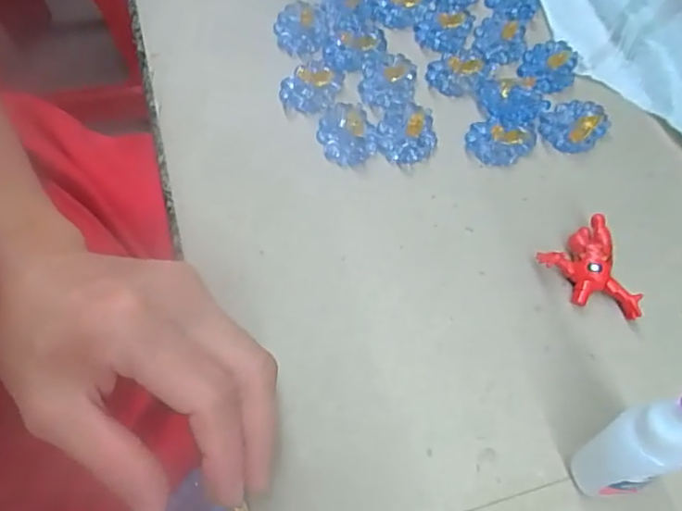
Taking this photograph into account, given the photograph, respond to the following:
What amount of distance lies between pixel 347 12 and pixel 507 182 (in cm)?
14.1

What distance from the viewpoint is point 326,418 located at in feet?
0.789

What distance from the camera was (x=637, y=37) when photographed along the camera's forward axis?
32.1 cm

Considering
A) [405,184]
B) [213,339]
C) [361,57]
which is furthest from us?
[361,57]

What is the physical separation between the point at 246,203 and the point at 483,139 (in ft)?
0.431

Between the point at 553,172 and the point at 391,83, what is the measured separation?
0.331 feet

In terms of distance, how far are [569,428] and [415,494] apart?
7.4 centimetres

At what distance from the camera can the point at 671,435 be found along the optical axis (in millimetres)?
181

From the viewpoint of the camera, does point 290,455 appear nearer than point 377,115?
Yes

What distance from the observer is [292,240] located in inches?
10.95

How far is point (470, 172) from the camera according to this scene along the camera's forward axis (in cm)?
29.7

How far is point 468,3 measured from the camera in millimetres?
345

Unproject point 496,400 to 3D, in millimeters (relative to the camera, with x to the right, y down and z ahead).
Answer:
(69, 64, 246)

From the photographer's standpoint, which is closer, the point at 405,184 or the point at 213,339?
the point at 213,339

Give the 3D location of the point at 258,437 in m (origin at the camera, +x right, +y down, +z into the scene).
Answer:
(-0.031, 0.067, 0.205)

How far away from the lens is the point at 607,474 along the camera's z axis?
0.205 m

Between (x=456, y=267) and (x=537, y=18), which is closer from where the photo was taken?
(x=456, y=267)

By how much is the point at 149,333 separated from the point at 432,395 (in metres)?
0.128

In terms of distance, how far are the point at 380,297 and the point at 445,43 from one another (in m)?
0.165

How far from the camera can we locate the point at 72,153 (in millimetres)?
361

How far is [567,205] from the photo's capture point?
0.933ft

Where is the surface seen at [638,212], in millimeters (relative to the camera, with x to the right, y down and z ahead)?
(150, -22, 280)

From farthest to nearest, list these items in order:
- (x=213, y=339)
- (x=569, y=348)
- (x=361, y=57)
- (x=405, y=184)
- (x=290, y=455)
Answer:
(x=361, y=57), (x=405, y=184), (x=569, y=348), (x=290, y=455), (x=213, y=339)
